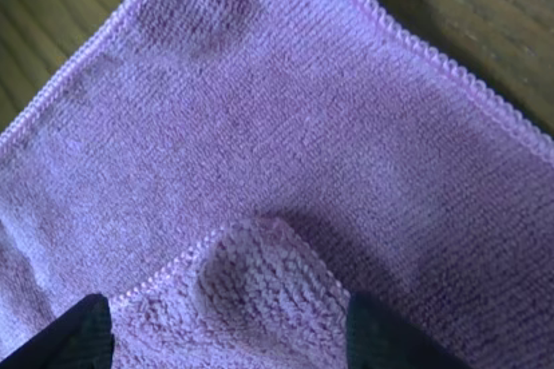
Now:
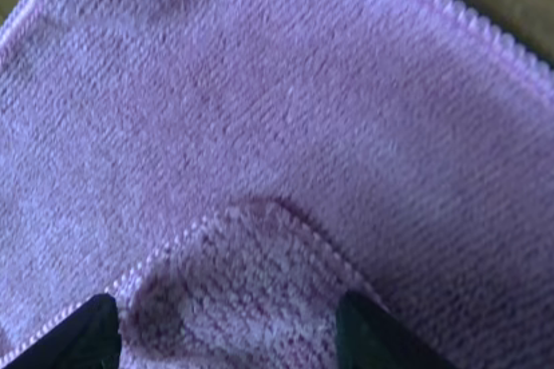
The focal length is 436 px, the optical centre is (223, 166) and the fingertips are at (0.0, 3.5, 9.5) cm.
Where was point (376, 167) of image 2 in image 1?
[377, 183]
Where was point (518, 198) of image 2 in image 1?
[489, 209]
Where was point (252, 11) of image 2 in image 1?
[275, 52]
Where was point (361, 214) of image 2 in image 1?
[364, 221]
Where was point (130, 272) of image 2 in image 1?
[162, 269]
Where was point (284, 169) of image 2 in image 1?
[301, 183]
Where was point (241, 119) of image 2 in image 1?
[266, 141]
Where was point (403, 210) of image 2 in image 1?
[398, 218]
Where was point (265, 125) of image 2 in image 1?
[286, 146]
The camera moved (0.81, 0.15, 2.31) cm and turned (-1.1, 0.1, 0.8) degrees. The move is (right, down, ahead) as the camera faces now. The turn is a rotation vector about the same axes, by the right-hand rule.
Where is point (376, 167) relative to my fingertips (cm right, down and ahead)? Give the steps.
In image 1: (377, 183)
Lens distortion: small
Corrected for the turn = (377, 183) rotated by (1.1, -0.1, -0.8) degrees = (376, 172)
Parallax in y = 172 − 167 = 5 px, too small to triangulate
Depth by eye ≈ 9.8 cm
Right of the camera = (x − centre x) × depth ÷ focal length = (376 − 223) × 9.8 ÷ 436 = 3.4 cm
Down from the camera = (y − centre y) × depth ÷ focal length = (167 − 166) × 9.8 ÷ 436 = 0.0 cm
Offset = (right, down, depth) − fingertips = (3.4, 0.0, 9.8) − (0.0, 3.5, 9.5) = (3.4, -3.5, 0.3) cm
Would closing now pinch that exact spot? no
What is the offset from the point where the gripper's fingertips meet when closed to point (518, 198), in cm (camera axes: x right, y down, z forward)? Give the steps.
In image 1: (489, 209)
Lens distortion: small
Corrected for the turn = (489, 209) rotated by (1.1, -0.1, -0.8) degrees = (488, 197)
Parallax in x = 488 − 518 = -30 px
Pixels from centre = 488 − 223 = 265 px
Depth = (focal length × move right − pixels from centre × move ahead) ÷ parallax = (436 × 0.81 − 265 × 2.31) ÷ (-30) = (353.16 − 612.15) ÷ (-30) = -258.99 ÷ (-30) = 8.6 cm
Right of the camera = (x − centre x) × depth ÷ focal length = (518 − 223) × 8.6 ÷ 436 = 5.8 cm
Down from the camera = (y − centre y) × depth ÷ focal length = (198 − 166) × 8.6 ÷ 436 = 0.6 cm
Offset = (right, down, depth) − fingertips = (5.8, 0.6, 8.6) − (0.0, 3.5, 9.5) = (5.8, -2.9, -0.9) cm
Would closing now pinch that exact spot? no
